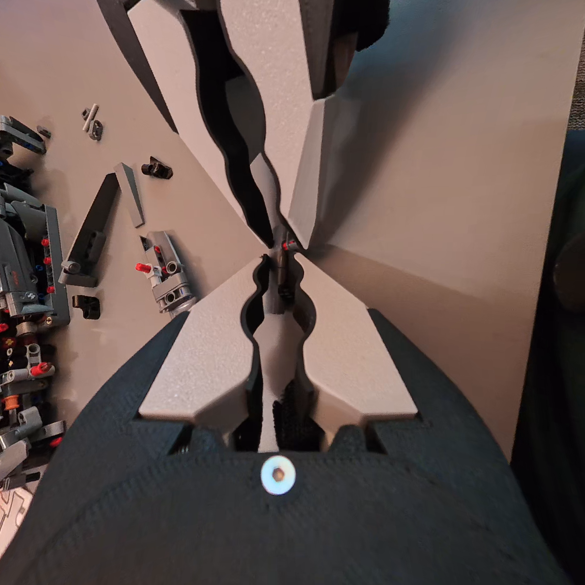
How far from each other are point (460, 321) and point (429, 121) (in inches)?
3.96

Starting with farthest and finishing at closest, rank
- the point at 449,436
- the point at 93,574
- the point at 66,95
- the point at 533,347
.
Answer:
the point at 66,95 → the point at 533,347 → the point at 449,436 → the point at 93,574

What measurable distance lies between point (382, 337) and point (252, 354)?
1.56 inches

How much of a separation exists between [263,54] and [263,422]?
0.16 m

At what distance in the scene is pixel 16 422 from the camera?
0.18 m

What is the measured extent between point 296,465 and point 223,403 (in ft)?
0.08

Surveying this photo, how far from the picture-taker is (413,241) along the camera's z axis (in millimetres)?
136

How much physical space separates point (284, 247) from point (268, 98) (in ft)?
0.23

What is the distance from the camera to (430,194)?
0.14 m

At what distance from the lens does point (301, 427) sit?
5.32 inches

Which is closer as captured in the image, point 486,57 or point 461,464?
point 461,464

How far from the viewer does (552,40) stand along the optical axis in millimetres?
128

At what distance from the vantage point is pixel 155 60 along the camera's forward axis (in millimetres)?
98

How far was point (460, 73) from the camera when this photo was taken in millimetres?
138

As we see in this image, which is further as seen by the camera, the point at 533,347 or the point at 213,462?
the point at 533,347

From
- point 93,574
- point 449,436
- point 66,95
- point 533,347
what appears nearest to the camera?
point 93,574

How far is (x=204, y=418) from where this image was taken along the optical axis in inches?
2.48

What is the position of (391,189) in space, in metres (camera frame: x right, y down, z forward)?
(0.050, -0.053, 0.142)

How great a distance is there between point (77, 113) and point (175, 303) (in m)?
0.21

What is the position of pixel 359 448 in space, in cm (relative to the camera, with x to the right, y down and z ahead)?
(1.4, 3.2, 5.8)

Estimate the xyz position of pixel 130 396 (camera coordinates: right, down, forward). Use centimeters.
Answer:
(-4.0, 2.5, 6.6)

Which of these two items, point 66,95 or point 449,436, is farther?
point 66,95

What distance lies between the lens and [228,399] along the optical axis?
0.07 meters
